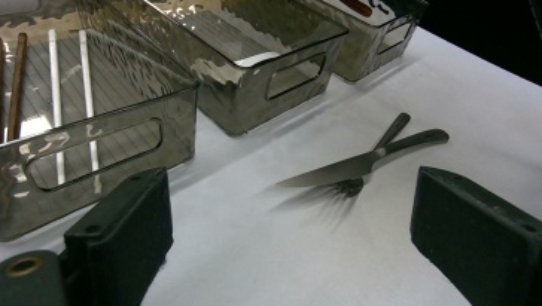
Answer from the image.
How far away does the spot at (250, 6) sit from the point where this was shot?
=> Estimated at 43.4 centimetres.
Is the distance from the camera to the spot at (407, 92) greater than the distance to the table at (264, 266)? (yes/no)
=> yes
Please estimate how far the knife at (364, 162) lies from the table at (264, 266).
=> About 13.5 centimetres, straight-line.
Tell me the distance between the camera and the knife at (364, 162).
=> About 29.7 centimetres.
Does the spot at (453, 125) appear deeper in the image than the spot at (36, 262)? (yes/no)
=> yes
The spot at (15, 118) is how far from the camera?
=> It's roughly 27.0 centimetres from the lens.
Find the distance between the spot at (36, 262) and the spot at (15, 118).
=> Looks like 27.6 centimetres.
